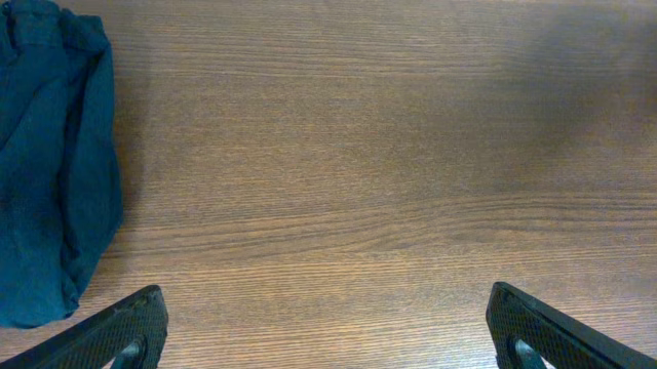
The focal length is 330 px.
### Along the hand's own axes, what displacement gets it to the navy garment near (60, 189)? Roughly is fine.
187 mm left, 31 mm down, 133 mm forward

